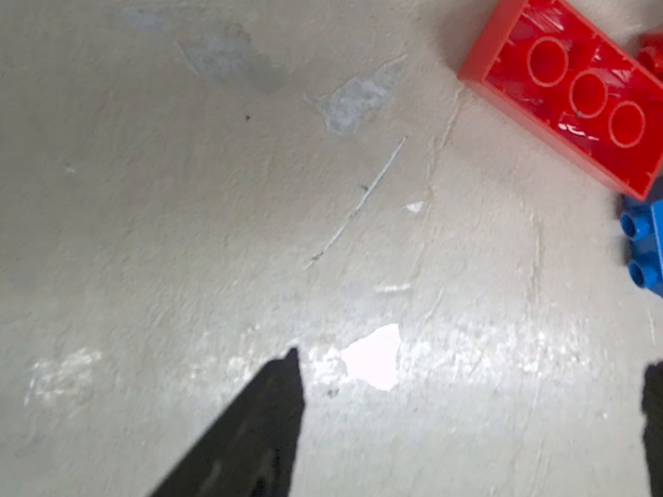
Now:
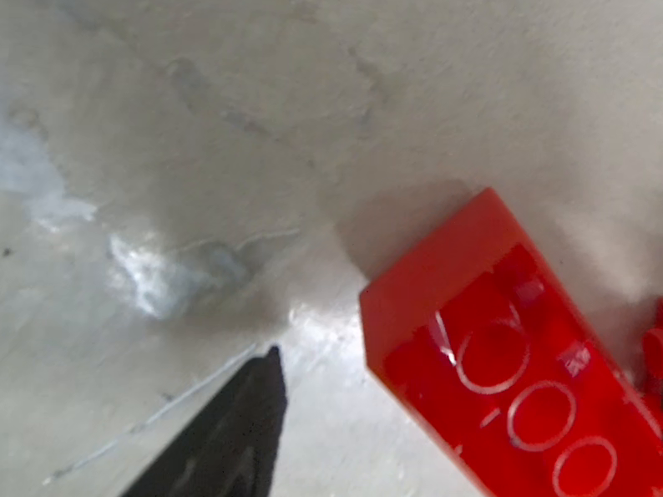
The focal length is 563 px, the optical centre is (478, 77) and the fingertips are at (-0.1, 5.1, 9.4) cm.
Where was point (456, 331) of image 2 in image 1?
[520, 52]
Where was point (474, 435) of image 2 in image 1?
[553, 116]
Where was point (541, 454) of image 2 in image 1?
[597, 119]
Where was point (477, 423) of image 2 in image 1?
[552, 108]
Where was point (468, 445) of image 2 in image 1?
[552, 123]
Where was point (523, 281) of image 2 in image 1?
[548, 9]
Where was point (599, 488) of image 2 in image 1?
[639, 135]
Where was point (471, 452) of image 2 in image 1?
[556, 127]
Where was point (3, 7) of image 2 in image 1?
out of view
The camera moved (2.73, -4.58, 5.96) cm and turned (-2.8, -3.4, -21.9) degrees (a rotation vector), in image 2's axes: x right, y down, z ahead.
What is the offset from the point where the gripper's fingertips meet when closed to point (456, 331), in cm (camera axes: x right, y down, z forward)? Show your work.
Same point in image 1: (520, 52)
Lens distortion: small
With the camera's turn undone = (520, 52) rotated by (2.8, 3.4, 21.9) degrees = (565, 49)
Shift in y = 49 − 331 = -282 px
Pixels from centre = 49 − 77 = -28 px
Depth = (focal length × move down − pixels from centre × move ahead) ÷ shift = (563 × (-4.58) − (-28) × 5.96) ÷ (-282) = (-2578.54 − (-166.88)) ÷ (-282) = -2411.66 ÷ (-282) = 8.6 cm
Right of the camera ≈ -0.3 cm
Down from the camera ≈ 3.6 cm
Offset = (right, down, depth) − fingertips = (-0.3, 3.6, 8.6) − (-0.1, 5.1, 9.4) = (-0.2, -1.5, -0.8) cm
If I closed now, would that point be between the fingertips? maybe
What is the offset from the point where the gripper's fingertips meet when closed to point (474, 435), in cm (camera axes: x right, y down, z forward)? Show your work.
Same point in image 1: (553, 116)
Lens distortion: small
With the camera's turn undone = (553, 116) rotated by (2.8, 3.4, 21.9) degrees = (571, 121)
Shift in y = 121 − 435 = -314 px
Pixels from centre = 121 − 77 = 44 px
Depth = (focal length × move down − pixels from centre × move ahead) ÷ shift = (563 × (-4.58) − 44 × 5.96) ÷ (-314) = (-2578.54 − 262.24) ÷ (-314) = -2840.78 ÷ (-314) = 9.0 cm
Right of the camera ≈ 0.0 cm
Down from the camera ≈ 5.4 cm
Offset = (right, down, depth) − fingertips = (0.0, 5.4, 9.0) − (-0.1, 5.1, 9.4) = (0.1, 0.3, -0.4) cm
If I closed now, would that point be between the fingertips? yes
